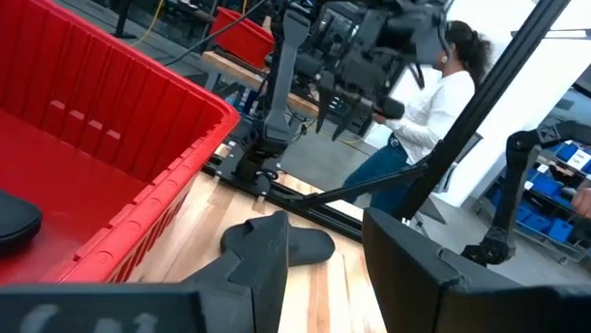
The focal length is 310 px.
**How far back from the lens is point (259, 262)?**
About 6.7 centimetres from the camera.

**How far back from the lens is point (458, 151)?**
About 65.2 centimetres from the camera.

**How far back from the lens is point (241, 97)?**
About 317.1 centimetres from the camera.

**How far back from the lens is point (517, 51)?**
About 58.0 centimetres from the camera.

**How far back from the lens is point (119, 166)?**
About 55.4 centimetres from the camera.

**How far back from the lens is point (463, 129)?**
About 63.6 centimetres from the camera.

